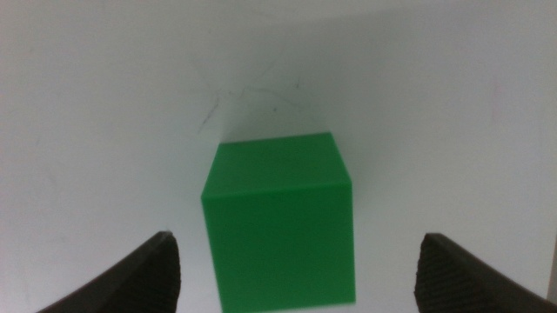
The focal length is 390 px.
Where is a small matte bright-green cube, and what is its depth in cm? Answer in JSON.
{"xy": [278, 221], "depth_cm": 12.5}
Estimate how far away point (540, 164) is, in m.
0.172
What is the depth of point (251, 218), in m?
0.125
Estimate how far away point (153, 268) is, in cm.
9.8
